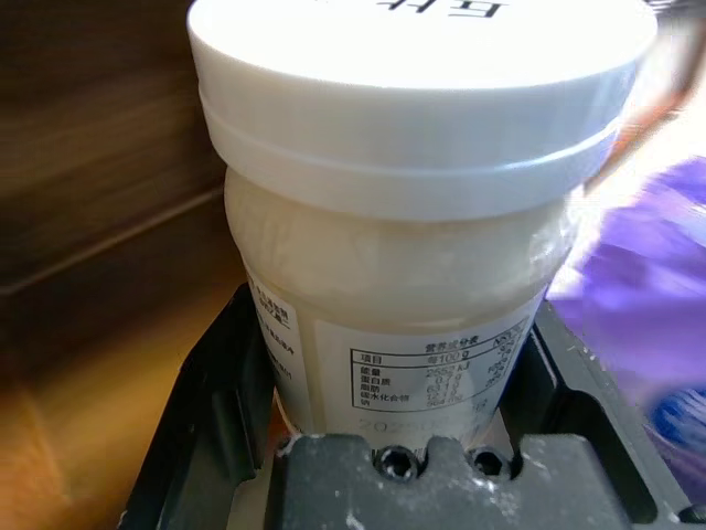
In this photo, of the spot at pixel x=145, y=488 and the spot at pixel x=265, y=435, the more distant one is the spot at pixel x=265, y=435.
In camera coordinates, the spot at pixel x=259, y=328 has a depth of 8 cm.
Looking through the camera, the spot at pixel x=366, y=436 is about 8 cm away.
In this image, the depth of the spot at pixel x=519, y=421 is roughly 8 cm.
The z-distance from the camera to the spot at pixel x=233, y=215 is 6 cm.
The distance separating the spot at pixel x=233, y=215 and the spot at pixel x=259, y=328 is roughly 3 cm.
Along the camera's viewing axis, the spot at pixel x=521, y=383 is 8 cm out.
